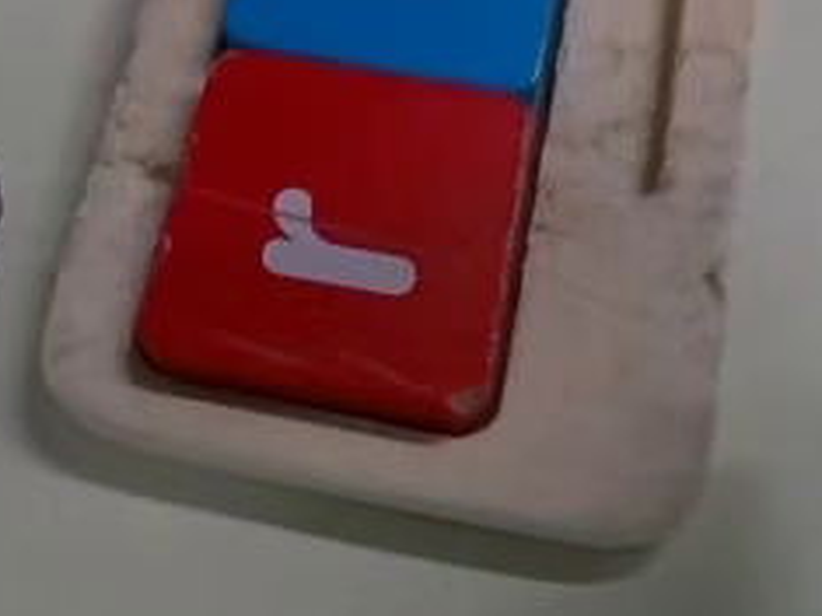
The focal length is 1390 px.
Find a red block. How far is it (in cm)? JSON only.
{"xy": [334, 264], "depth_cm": 13.1}
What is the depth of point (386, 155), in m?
0.136
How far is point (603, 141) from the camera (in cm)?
14.4
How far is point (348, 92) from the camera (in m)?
0.139
